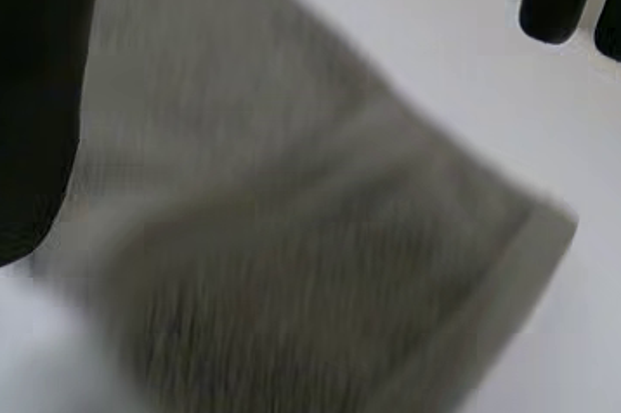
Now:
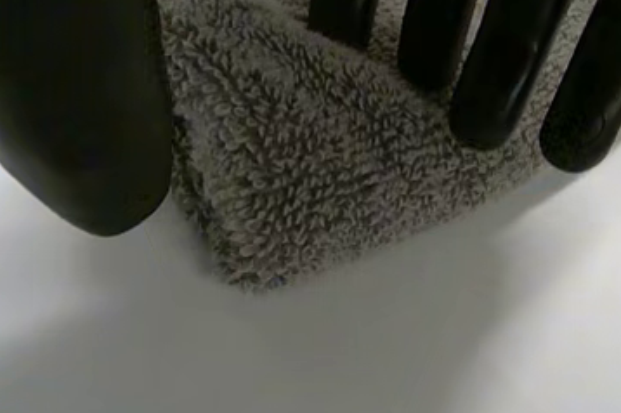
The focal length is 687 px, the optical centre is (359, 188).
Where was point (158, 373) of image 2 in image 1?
out of view
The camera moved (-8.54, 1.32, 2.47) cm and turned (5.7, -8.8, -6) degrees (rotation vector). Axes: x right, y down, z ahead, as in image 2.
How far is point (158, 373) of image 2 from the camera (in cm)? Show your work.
In image 1: out of view, so can't triangulate
Estimated depth ≈ 17.3 cm
